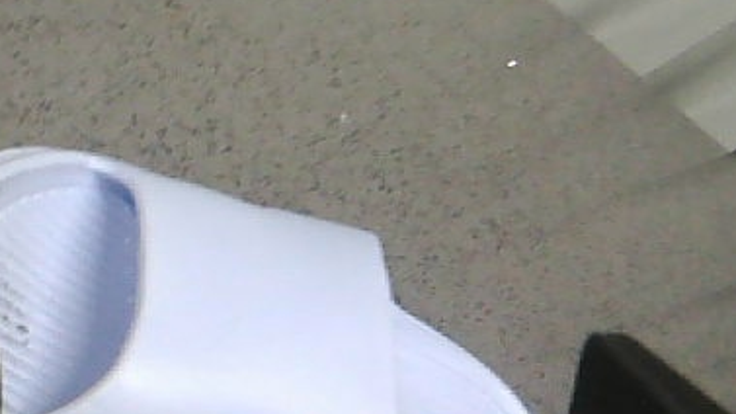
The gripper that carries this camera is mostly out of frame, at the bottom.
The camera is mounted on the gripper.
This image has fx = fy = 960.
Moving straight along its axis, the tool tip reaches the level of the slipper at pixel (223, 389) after four inches.
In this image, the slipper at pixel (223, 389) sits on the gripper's left.
